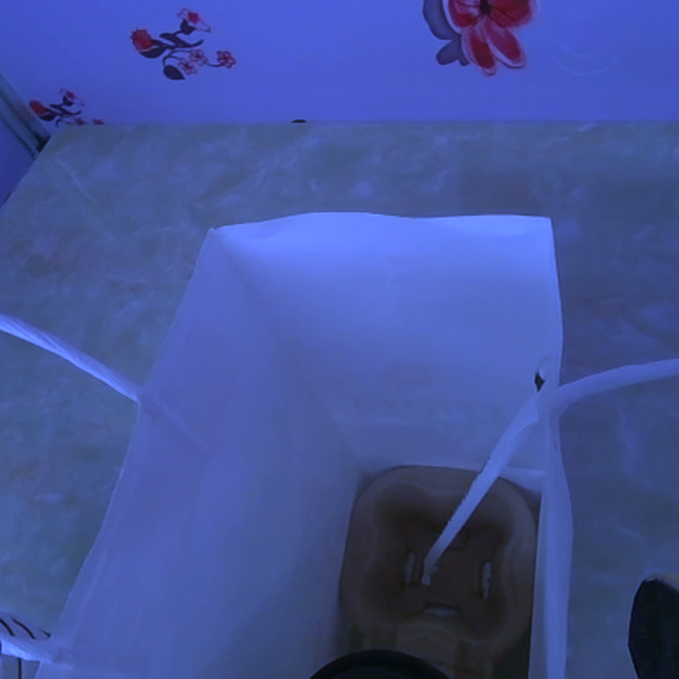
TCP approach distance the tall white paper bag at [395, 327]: 16.9 centimetres.
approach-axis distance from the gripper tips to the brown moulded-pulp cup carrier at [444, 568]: 23.5 centimetres.
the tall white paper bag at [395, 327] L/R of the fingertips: Right.
